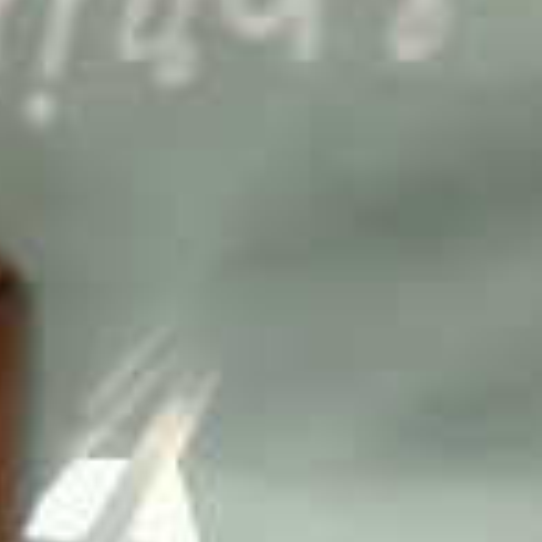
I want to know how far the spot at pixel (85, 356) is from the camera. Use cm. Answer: Around 18.5 cm.
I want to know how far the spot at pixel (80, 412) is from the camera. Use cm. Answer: Around 19.0 cm.
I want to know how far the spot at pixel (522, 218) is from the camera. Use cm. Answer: Around 15.4 cm.
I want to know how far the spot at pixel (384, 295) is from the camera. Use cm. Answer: Around 16.4 cm.
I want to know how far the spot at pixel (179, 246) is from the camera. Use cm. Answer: Around 17.1 cm.
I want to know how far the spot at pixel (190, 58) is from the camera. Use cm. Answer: Around 16.0 cm.
